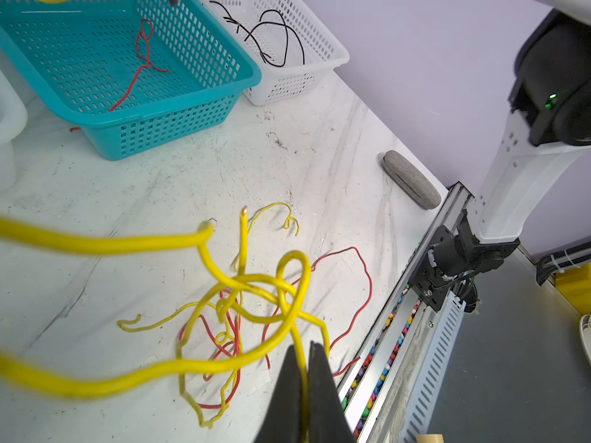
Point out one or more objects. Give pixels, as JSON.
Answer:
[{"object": "tangled yellow wire", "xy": [295, 256]}, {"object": "yellow cable", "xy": [72, 242]}]

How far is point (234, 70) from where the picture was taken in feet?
1.325

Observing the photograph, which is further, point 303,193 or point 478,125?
point 478,125

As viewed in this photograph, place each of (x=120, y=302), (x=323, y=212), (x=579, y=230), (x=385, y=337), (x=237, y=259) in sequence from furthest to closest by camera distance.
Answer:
(x=579, y=230) > (x=323, y=212) > (x=385, y=337) > (x=237, y=259) > (x=120, y=302)

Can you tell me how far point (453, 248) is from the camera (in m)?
0.445

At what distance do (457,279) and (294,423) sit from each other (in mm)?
503

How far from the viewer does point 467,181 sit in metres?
0.682

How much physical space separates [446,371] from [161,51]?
71.8 centimetres

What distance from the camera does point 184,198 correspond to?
36.1 cm

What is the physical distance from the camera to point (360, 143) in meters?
0.592

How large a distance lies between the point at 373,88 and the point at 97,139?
0.682 metres

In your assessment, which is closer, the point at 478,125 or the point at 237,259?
the point at 237,259

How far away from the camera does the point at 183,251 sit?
0.329m

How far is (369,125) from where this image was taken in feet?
2.113

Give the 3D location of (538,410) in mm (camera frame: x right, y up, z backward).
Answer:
(435, -315, -430)

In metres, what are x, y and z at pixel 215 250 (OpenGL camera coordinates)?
(-0.108, -0.036, -0.344)

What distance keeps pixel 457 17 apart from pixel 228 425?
80.8 cm

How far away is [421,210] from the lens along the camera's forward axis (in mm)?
564
